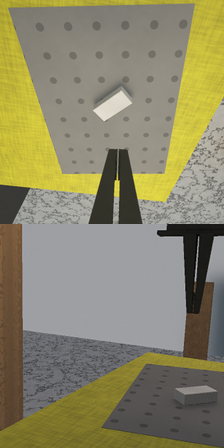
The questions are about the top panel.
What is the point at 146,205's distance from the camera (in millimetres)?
2115

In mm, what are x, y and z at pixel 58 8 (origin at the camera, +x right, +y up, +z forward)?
(-66, 130, 219)

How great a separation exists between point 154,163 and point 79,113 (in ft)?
0.637

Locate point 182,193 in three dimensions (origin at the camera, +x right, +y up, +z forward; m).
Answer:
(0.816, -0.949, 1.945)

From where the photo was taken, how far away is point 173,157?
35.2 centimetres

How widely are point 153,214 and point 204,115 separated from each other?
2391 millimetres

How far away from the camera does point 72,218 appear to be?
7.802ft

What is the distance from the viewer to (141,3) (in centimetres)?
21.0

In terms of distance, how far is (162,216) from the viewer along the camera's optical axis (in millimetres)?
2247

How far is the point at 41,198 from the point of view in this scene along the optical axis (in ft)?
7.027

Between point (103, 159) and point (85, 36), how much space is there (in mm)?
242

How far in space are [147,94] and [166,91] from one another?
3.1 centimetres

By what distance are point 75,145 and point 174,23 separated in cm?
27.2

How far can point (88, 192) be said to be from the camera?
437 millimetres

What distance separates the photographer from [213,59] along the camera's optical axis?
23.9 cm

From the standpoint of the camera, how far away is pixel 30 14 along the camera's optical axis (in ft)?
0.738

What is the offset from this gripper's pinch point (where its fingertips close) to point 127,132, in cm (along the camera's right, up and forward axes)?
(2.3, -0.1, 16.0)

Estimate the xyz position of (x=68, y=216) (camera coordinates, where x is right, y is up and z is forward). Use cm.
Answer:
(-58.2, -141.0, 235.4)

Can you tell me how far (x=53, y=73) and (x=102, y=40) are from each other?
9.2 cm
